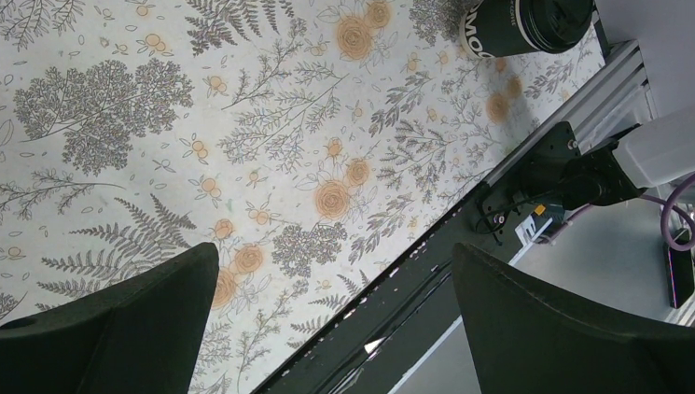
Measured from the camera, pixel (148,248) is 0.35 m away.
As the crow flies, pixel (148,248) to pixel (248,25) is 0.22 m.
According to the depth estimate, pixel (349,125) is 0.43 m from the camera.
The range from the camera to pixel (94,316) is 0.08 m.
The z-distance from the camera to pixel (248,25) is 0.37 m.
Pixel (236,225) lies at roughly 0.39 m from the camera.
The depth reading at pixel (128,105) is 0.33 m.
